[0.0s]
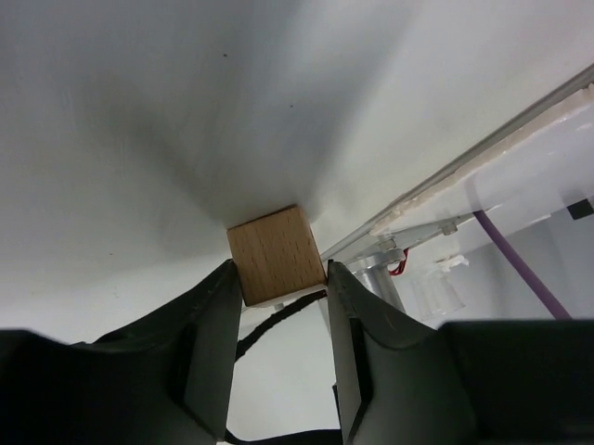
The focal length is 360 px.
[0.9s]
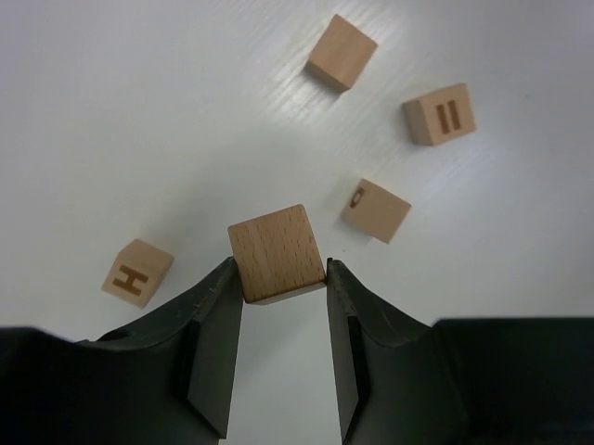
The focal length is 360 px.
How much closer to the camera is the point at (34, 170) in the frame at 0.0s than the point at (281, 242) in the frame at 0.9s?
2.5 inches
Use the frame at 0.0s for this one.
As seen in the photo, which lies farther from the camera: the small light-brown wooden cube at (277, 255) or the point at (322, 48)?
The small light-brown wooden cube at (277, 255)
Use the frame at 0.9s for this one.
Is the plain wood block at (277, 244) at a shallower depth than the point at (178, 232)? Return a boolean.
True
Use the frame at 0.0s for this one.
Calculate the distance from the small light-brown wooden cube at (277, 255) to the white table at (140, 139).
2.9 inches
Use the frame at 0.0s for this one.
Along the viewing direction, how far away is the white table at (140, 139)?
2.8 inches
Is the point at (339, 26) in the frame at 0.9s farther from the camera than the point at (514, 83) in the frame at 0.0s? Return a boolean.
True
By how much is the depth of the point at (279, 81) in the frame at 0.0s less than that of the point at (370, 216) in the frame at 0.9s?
6.4 inches
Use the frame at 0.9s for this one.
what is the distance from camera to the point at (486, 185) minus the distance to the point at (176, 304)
6.5 inches
